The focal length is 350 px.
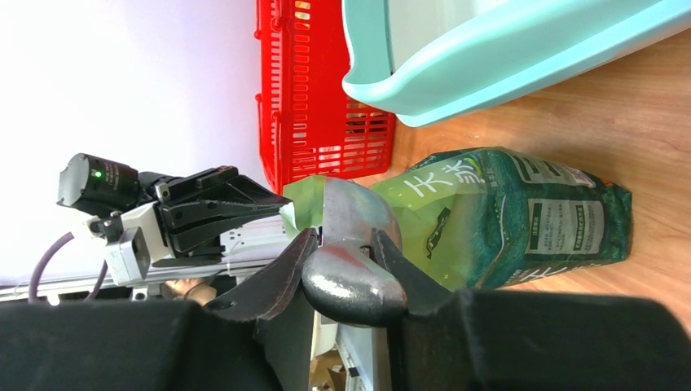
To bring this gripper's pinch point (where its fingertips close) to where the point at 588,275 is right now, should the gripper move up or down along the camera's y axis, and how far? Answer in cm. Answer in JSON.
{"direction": "down", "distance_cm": 6.2}

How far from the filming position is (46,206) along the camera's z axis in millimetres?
852

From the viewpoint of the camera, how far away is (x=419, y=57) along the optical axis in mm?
303

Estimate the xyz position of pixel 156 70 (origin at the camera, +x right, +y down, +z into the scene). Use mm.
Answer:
(-443, -295, 831)

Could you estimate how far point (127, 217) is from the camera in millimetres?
322

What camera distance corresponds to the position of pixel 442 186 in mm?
261

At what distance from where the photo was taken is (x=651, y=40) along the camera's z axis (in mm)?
223

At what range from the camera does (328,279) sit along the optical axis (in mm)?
88

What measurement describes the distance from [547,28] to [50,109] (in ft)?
3.211

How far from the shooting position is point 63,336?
32 mm

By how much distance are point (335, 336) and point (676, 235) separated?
3.294 feet

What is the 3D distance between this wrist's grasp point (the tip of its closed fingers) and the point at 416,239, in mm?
114

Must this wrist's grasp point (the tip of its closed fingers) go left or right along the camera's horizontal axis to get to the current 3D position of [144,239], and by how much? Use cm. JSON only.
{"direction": "left", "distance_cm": 18.2}

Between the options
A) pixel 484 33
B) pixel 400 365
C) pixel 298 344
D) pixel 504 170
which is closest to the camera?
pixel 400 365

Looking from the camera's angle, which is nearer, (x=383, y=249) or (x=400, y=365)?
(x=400, y=365)

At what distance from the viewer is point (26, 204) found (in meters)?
0.837

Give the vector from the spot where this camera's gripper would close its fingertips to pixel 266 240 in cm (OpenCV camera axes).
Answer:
(-14.5, 7.7, 55.6)

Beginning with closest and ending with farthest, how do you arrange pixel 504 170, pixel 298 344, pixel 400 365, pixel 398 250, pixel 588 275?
pixel 400 365, pixel 298 344, pixel 398 250, pixel 504 170, pixel 588 275

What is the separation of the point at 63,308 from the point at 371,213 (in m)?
0.134

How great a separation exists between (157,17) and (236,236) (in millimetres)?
545

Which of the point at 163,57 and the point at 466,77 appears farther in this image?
the point at 163,57

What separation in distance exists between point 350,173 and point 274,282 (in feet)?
2.017

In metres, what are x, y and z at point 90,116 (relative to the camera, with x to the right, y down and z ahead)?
(-0.594, -0.181, 0.819)

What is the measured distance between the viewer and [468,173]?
0.276 meters

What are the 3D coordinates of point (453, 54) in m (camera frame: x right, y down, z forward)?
(0.089, -0.111, 0.278)

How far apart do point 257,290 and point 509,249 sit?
0.250 meters

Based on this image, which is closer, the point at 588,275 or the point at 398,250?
the point at 398,250
